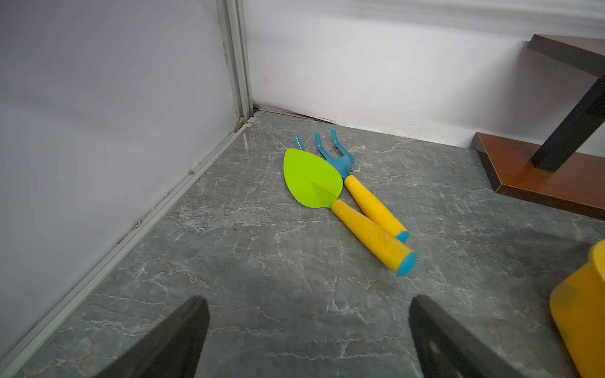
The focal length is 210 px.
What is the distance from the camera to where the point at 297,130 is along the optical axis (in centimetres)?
39.9

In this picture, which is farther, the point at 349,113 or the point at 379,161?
the point at 349,113

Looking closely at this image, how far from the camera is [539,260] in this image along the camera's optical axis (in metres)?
0.227

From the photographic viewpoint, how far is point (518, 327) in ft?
0.595

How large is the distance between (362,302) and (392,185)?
0.167 meters

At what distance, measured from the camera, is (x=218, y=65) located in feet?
1.275

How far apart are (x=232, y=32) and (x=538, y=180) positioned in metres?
0.535

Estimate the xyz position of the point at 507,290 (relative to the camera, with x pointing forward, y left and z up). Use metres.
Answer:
(0.204, -0.196, -0.094)

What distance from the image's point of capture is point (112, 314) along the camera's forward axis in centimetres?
17.5

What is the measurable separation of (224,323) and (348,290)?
0.109 metres

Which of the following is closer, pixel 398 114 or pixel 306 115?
pixel 398 114

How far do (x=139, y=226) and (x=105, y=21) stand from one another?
0.222 metres

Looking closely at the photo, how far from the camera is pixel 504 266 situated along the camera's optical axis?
0.222 metres

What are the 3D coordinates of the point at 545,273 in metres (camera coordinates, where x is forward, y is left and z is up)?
(0.218, -0.248, -0.084)

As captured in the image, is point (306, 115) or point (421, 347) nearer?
point (421, 347)

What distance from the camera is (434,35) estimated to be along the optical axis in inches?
13.04

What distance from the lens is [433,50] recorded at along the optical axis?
342mm
